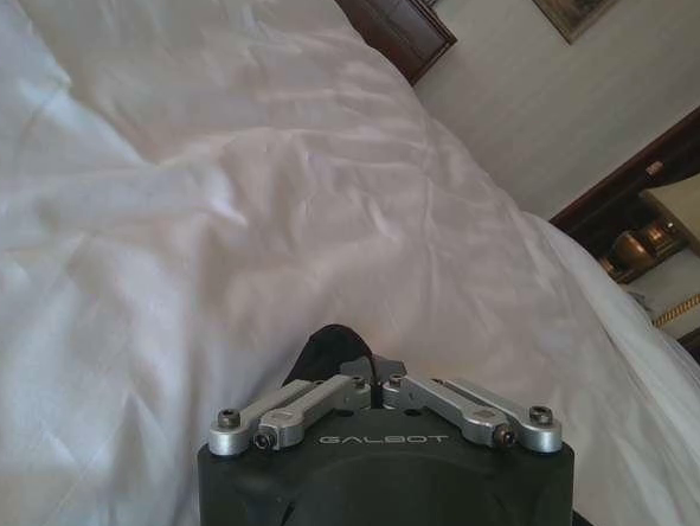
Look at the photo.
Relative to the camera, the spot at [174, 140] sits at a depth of 11.5 in.
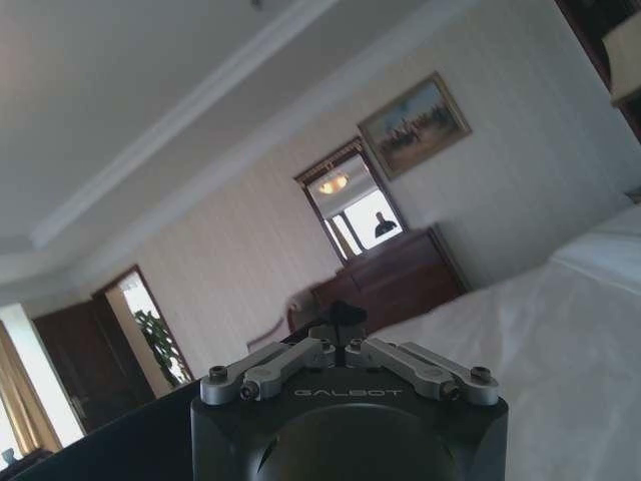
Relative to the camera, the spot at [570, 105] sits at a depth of 116.1 in.
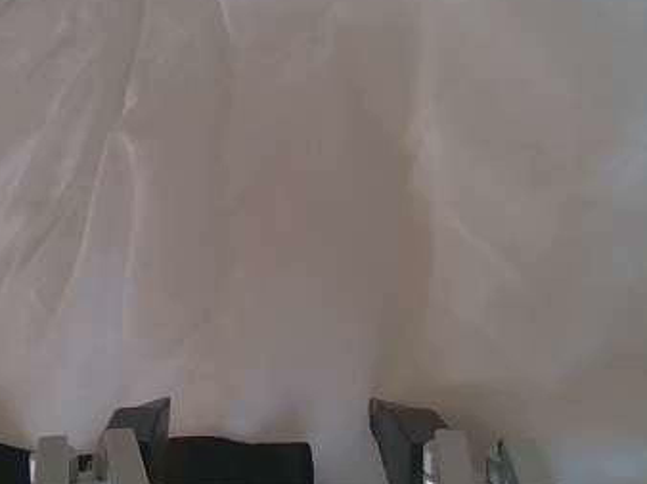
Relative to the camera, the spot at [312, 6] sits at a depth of 16.3 in.
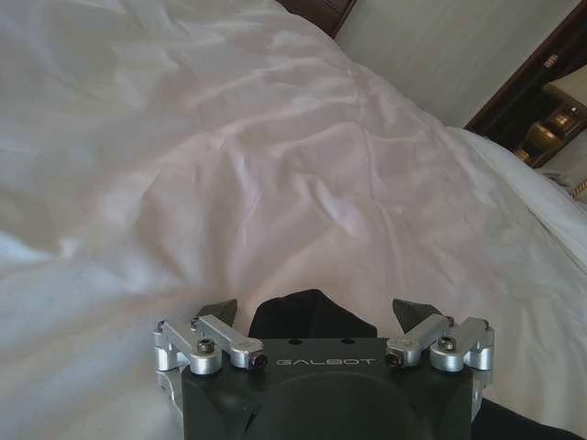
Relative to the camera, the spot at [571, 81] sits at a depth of 78.8 in.
